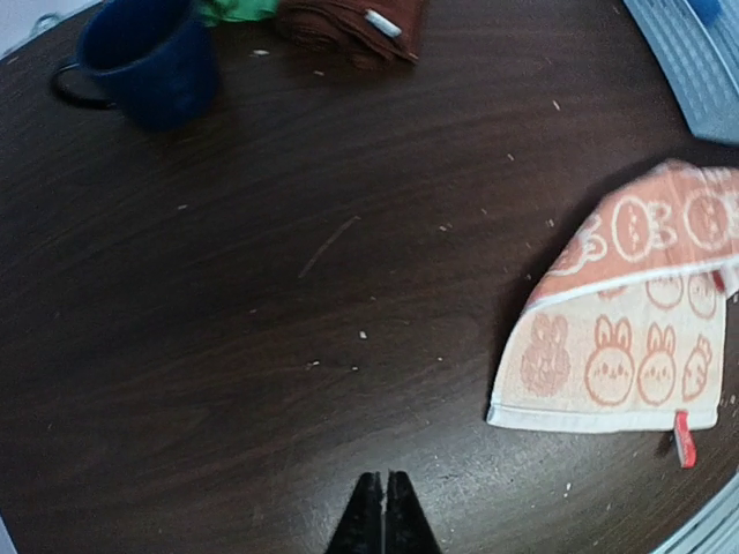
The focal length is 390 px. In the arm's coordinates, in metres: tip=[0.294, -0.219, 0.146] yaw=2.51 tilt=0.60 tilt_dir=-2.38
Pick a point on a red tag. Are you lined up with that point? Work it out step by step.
Red tag: at (684, 439)
Where the gripper would land if it went straight down: (354, 411)
Error right in the picture ≈ 0.275 m
Error up in the picture ≈ -0.047 m
Picture right, in the arm's axes = (cos(yaw), sin(yaw)) = (cos(2.51), sin(2.51)) = (-0.807, 0.590)
Picture up, in the arm's axes = (-sin(yaw), cos(yaw)) = (-0.590, -0.807)
Move = error right × picture right + error up × picture up = 0.275 × (-0.807, 0.590) + (-0.047) × (-0.590, -0.807) = (-0.194, 0.200) m
Goal = tip + move = (0.294, -0.219) + (-0.194, 0.200) = (0.100, -0.019) m
Distance to move = √((-0.194)² + 0.200²) = 0.279 m
Lined up (within 0.02 m)? 0.279 ≥ 0.02, so no
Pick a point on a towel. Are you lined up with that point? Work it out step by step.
Towel: at (614, 346)
Where the gripper would land if it went straight down: (354, 411)
Error right in the picture ≈ 0.197 m
Error up in the picture ≈ 0.037 m
Picture right, in the arm's axes = (cos(yaw), sin(yaw)) = (cos(2.51), sin(2.51)) = (-0.807, 0.590)
Picture up, in the arm's axes = (-sin(yaw), cos(yaw)) = (-0.590, -0.807)
Move = error right × picture right + error up × picture up = 0.197 × (-0.807, 0.590) + 0.037 × (-0.590, -0.807) = (-0.181, 0.086) m
Goal = tip + move = (0.294, -0.219) + (-0.181, 0.086) = (0.113, -0.133) m
Distance to move = √((-0.181)² + 0.086²) = 0.200 m
Lined up (within 0.02 m)? 0.200 ≥ 0.02, so no
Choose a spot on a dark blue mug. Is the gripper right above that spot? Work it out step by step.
Dark blue mug: at (140, 35)
Where the gripper would land if it went straight down: (354, 411)
Error right in the picture ≈ -0.170 m
Error up in the picture ≈ 0.255 m
Picture right, in the arm's axes = (cos(yaw), sin(yaw)) = (cos(2.51), sin(2.51)) = (-0.807, 0.590)
Picture up, in the arm's axes = (-sin(yaw), cos(yaw)) = (-0.590, -0.807)
Move = error right × picture right + error up × picture up = -0.170 × (-0.807, 0.590) + 0.255 × (-0.590, -0.807) = (-0.013, -0.306) m
Goal = tip + move = (0.294, -0.219) + (-0.013, -0.306) = (0.281, -0.525) m
Distance to move = √((-0.013)² + (-0.306)²) = 0.306 m
Lined up (within 0.02 m)? 0.306 ≥ 0.02, so no
